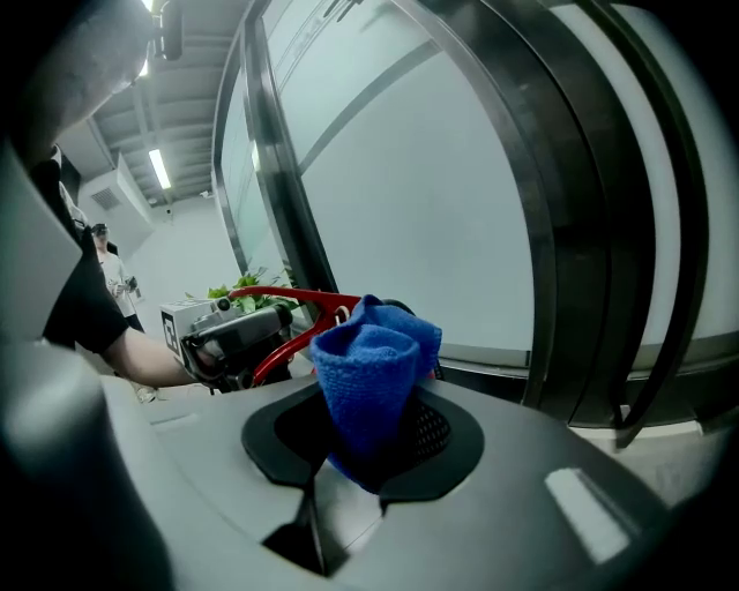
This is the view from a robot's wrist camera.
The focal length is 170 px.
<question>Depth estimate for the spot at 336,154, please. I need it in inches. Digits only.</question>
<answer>14.4</answer>
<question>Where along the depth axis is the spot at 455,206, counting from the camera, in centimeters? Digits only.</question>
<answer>25.3</answer>
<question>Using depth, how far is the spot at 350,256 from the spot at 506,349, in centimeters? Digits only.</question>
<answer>44.2</answer>
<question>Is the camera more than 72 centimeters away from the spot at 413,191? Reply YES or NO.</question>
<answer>NO</answer>
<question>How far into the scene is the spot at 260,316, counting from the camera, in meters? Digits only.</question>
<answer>0.157</answer>
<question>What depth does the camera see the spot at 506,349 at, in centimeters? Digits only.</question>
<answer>28.6</answer>
